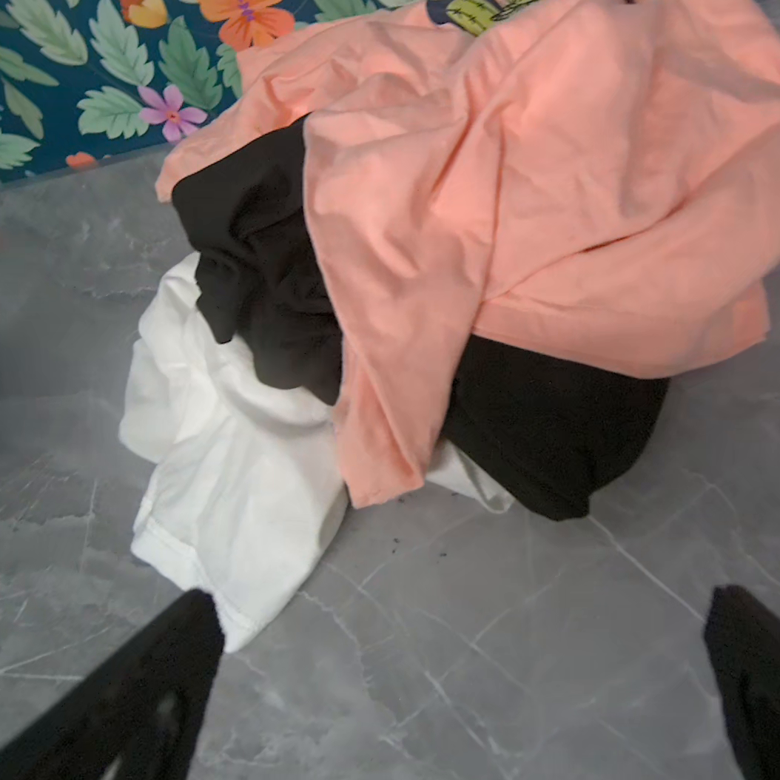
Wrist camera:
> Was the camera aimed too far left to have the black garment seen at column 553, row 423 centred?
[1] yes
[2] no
1
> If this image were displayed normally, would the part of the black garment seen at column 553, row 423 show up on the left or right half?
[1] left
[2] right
2
